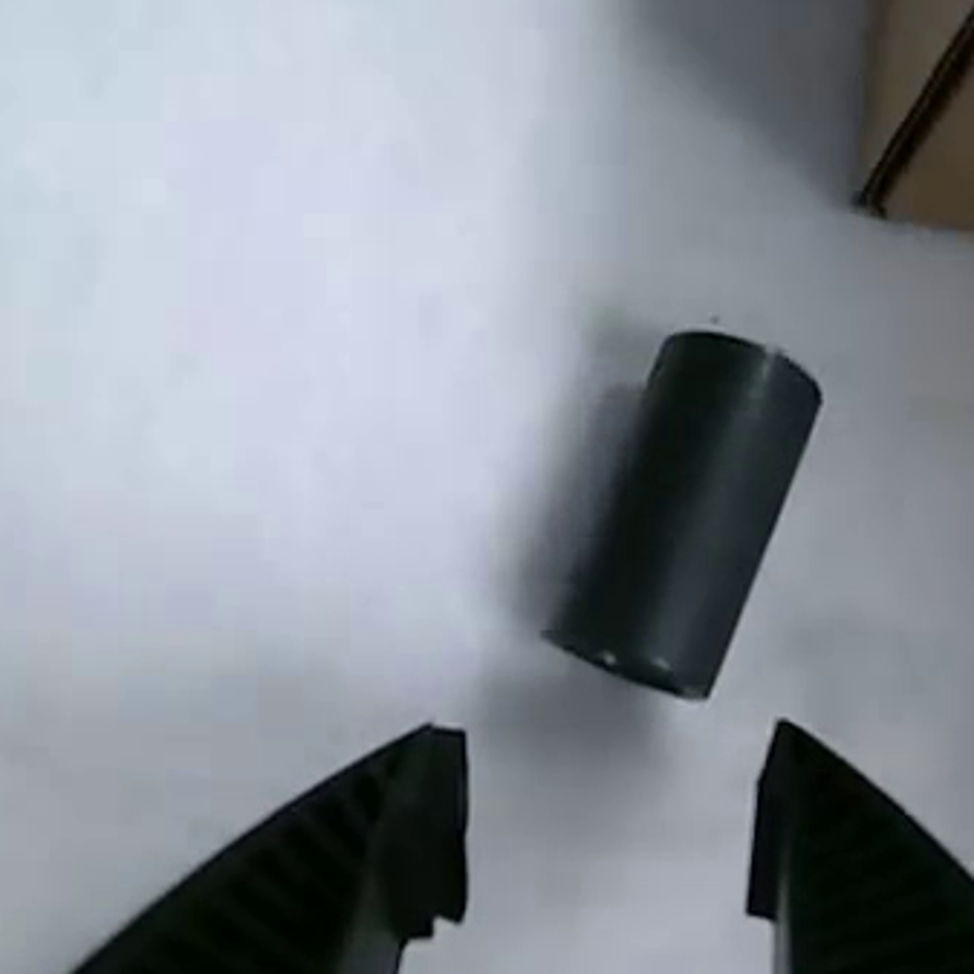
How wide is the dark sleeve, for grasping purposes in cm? Digits only. Answer: 1.9
What does the dark sleeve measure lengthwise in cm? Digits only. Answer: 4.1
